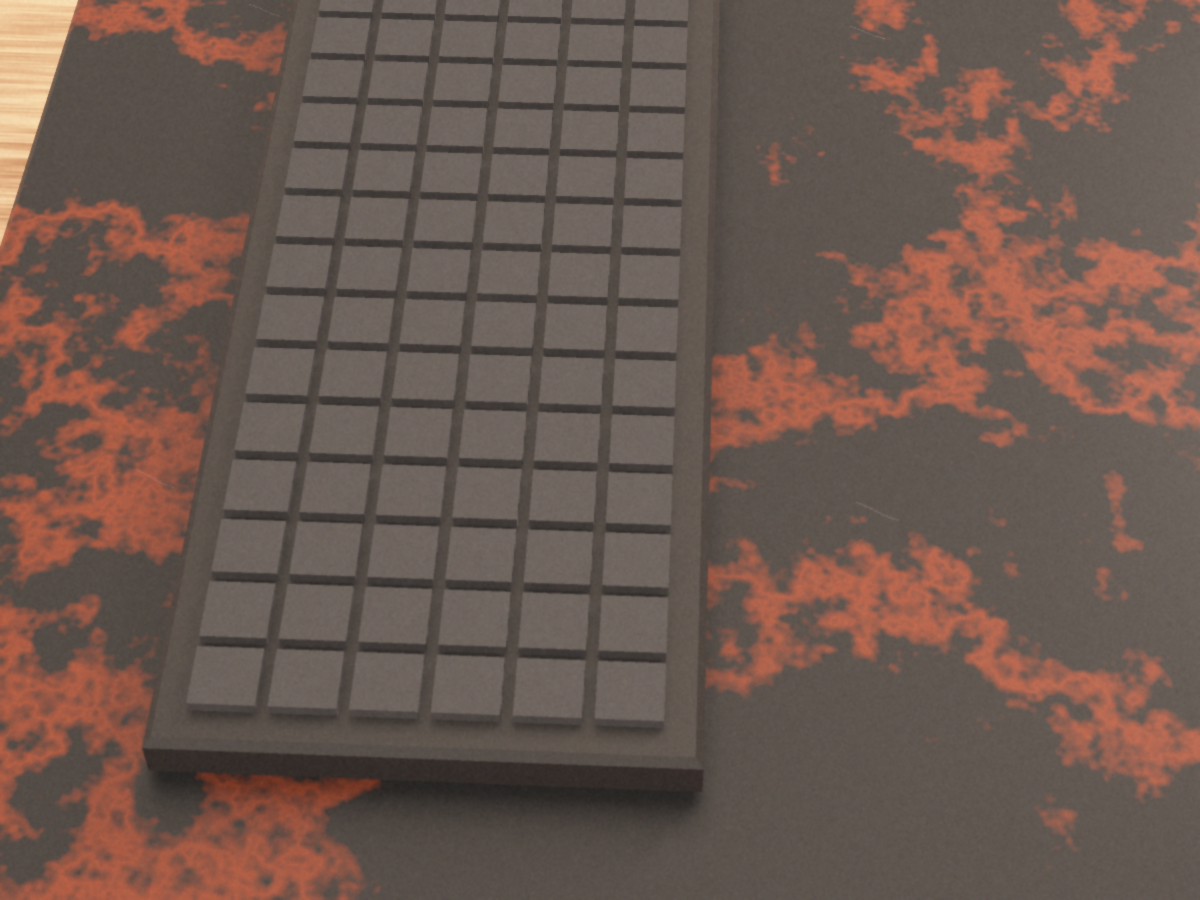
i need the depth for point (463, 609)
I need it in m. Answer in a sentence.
That's 0.546 m.

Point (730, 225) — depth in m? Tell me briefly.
0.652 m, roughly.

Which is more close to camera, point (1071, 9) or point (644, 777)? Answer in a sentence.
Point (644, 777) is closer.

